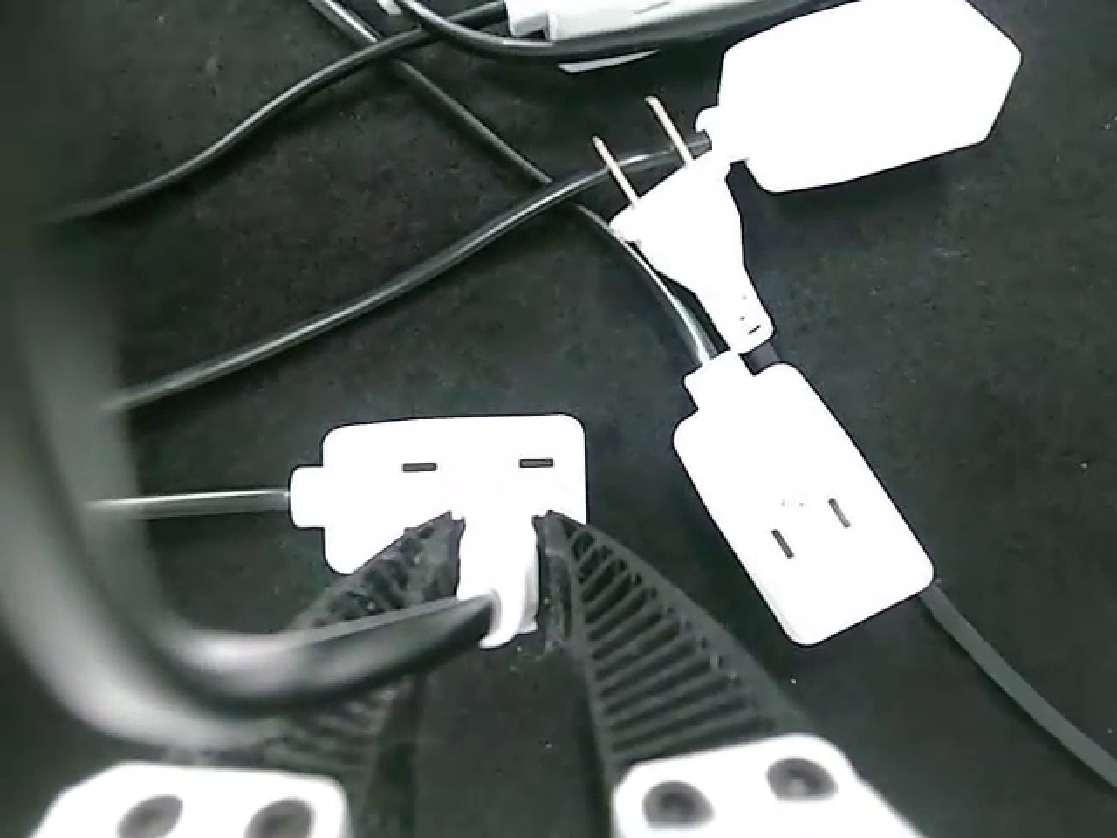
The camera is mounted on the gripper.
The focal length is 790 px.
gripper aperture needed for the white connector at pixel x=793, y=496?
That'd be about 3.0 centimeters.
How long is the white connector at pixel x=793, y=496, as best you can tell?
around 5.7 centimeters
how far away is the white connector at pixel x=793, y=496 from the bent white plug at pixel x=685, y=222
I get 5.7 centimeters.
